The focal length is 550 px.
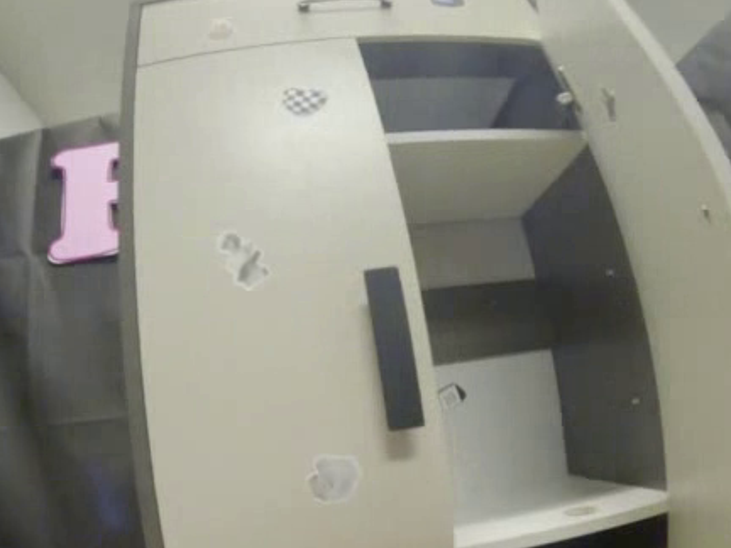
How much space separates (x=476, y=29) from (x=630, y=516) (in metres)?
0.71

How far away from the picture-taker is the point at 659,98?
0.45m

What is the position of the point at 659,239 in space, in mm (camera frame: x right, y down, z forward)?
(310, -55, 515)

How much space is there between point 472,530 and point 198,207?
1.683 ft

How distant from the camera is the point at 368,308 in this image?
0.51 meters

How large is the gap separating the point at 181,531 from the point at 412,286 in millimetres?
345

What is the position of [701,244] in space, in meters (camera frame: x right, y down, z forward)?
(0.315, -0.047, 0.439)

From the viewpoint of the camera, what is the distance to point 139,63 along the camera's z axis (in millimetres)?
616

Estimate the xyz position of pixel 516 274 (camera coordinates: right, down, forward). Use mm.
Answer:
(258, -5, 900)

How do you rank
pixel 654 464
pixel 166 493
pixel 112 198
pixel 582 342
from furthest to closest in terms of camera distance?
pixel 112 198 > pixel 582 342 > pixel 654 464 > pixel 166 493

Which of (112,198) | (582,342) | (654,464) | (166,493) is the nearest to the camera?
(166,493)

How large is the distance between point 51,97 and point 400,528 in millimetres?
3050

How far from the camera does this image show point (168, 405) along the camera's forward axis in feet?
1.53

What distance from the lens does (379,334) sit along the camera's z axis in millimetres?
457

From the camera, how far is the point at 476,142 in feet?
2.07

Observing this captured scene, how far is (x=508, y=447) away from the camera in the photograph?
821 mm

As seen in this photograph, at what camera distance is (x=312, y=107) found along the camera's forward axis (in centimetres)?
59.2

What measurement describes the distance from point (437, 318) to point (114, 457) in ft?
2.30

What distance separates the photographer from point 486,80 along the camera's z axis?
0.77 m

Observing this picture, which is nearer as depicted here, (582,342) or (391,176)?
(391,176)

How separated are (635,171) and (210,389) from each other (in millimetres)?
513

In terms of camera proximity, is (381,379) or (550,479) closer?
(381,379)

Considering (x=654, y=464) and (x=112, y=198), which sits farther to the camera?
(x=112, y=198)
